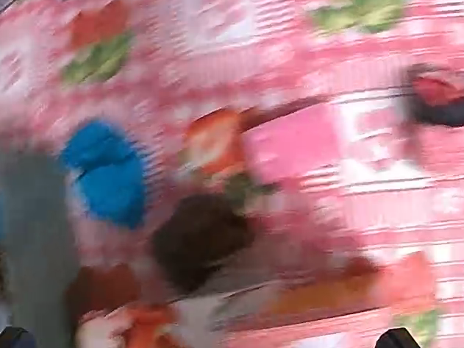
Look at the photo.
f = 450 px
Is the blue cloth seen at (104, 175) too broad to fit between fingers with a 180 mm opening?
No

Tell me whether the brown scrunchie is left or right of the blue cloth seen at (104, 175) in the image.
right

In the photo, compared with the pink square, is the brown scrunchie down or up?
down

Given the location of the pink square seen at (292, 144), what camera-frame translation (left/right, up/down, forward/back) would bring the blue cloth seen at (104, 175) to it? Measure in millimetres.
140 to the right, then 21 up, then 20 back

